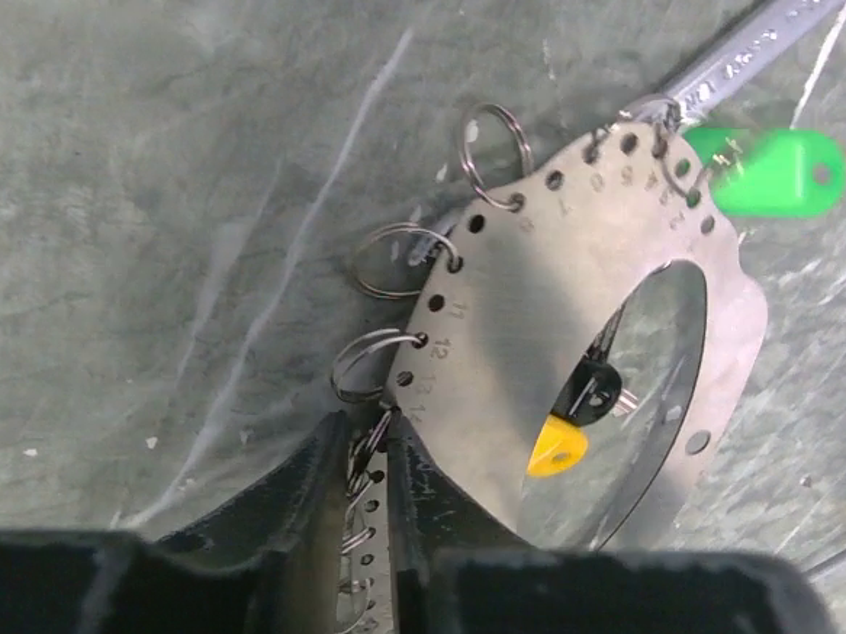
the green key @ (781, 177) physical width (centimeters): 2.1
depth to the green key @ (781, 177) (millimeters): 153
